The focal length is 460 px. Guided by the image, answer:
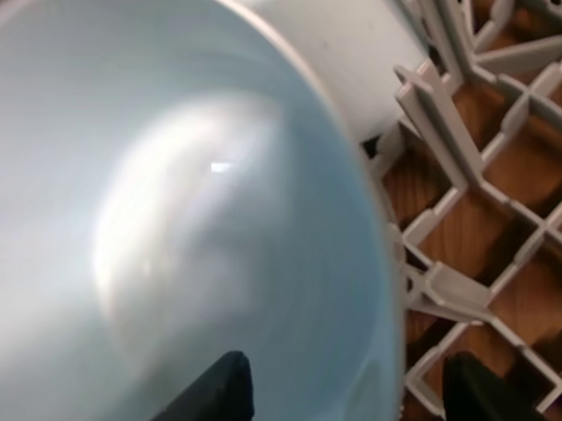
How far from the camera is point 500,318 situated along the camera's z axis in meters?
0.169

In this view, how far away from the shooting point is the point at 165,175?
125 millimetres

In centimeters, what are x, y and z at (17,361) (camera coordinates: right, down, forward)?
(-6.4, 3.7, 12.2)

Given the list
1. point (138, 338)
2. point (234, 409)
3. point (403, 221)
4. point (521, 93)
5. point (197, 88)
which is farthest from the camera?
point (403, 221)

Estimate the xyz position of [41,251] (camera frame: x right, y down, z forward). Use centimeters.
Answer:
(-6.1, 1.1, 12.8)

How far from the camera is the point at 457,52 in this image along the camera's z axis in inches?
7.13

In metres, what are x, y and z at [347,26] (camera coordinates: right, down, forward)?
(0.022, -0.060, 0.149)

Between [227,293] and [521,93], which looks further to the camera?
[521,93]

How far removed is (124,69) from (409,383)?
5.47 inches

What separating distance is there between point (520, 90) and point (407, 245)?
74 millimetres

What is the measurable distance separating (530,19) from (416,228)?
0.346ft

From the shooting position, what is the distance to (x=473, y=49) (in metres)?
0.187

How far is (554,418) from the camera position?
150 millimetres

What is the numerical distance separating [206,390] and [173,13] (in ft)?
0.228

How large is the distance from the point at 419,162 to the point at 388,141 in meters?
0.021

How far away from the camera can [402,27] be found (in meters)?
0.168

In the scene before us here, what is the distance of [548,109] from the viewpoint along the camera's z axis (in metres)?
0.159

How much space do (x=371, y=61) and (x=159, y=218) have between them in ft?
0.301

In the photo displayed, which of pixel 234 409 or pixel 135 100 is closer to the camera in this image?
pixel 234 409

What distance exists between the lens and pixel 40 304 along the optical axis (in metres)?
0.128

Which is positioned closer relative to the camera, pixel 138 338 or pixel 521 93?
pixel 138 338

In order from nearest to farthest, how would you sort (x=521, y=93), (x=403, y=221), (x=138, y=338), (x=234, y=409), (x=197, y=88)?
(x=234, y=409), (x=197, y=88), (x=138, y=338), (x=521, y=93), (x=403, y=221)

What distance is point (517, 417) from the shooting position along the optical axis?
0.061 meters
